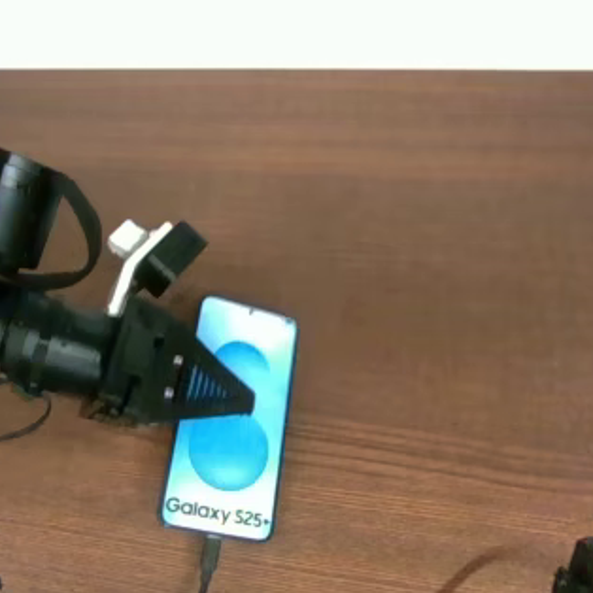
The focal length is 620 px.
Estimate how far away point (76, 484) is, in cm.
43.1
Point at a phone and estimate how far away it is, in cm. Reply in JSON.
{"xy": [223, 469], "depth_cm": 40.1}
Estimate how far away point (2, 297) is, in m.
0.324
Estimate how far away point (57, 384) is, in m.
0.339
